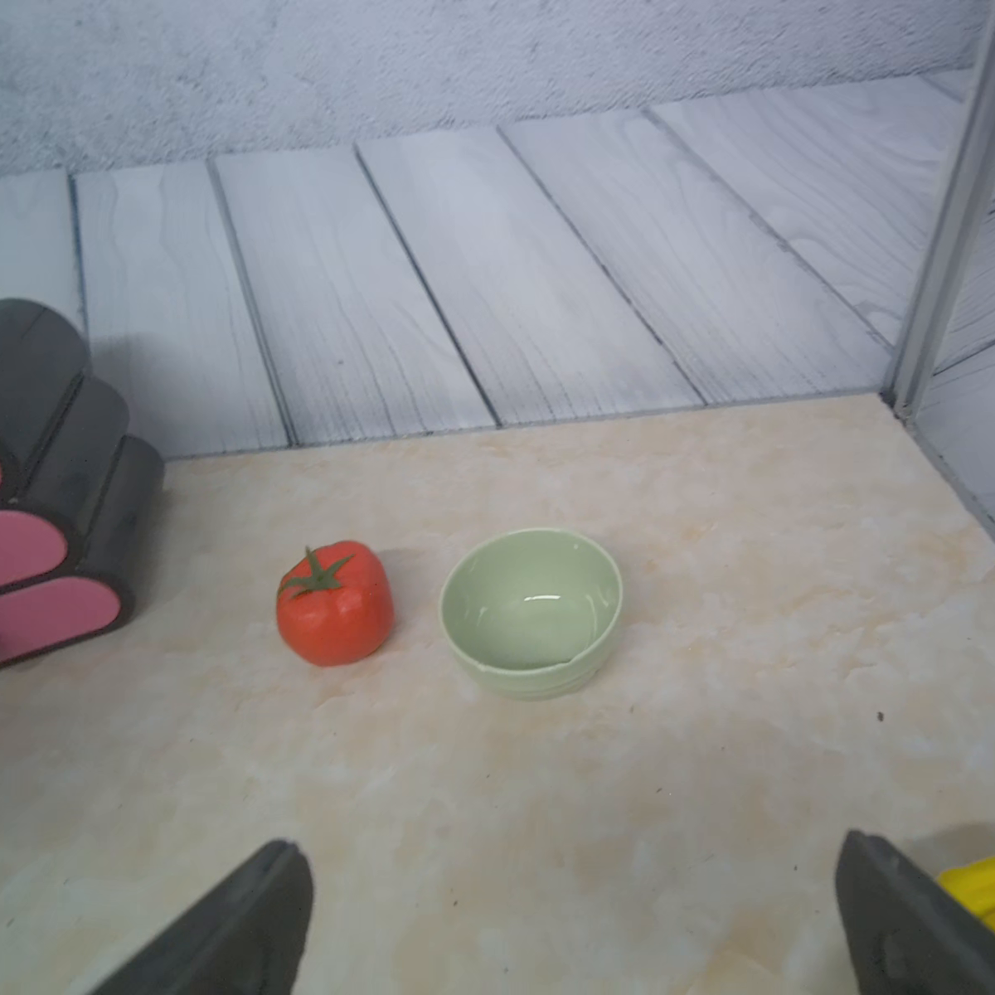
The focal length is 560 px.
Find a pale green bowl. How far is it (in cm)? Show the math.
Location: (530, 603)
Edge pixels: (531, 529), (531, 699)
Span in the image = 699 - 529 = 170 px
True span: about 10.8 cm
Distance from the camera = focal length * true span / span in the image = 560 * 10.8 / 170 = 35.6 cm
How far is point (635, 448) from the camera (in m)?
0.524
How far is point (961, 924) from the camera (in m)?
0.070
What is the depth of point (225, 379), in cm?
56.8
